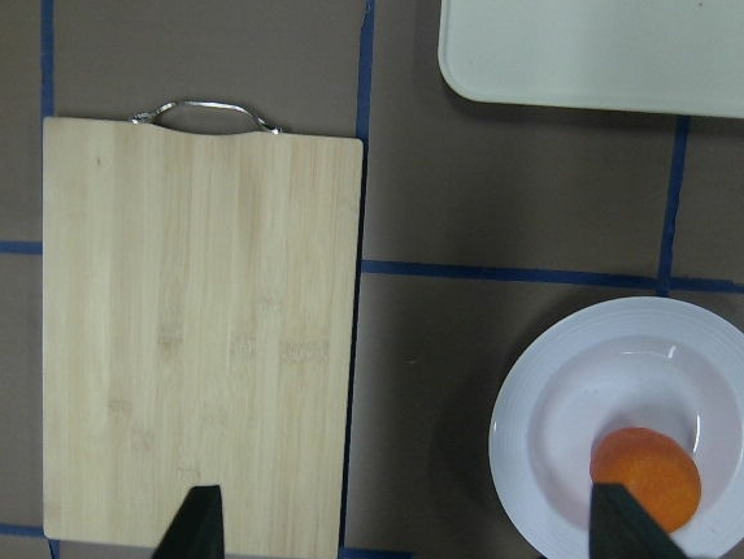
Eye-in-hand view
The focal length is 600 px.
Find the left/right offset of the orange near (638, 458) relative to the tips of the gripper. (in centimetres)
Right by 18.6 cm.
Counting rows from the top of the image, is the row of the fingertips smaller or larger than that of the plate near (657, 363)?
Larger.
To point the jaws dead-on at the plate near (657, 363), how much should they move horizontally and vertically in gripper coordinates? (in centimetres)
Right by 22.0 cm / down by 3.8 cm.
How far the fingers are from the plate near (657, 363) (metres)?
Approximately 0.379 m.
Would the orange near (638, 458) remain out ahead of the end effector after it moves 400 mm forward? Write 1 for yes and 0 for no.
0
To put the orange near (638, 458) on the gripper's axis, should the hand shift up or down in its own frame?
Down.
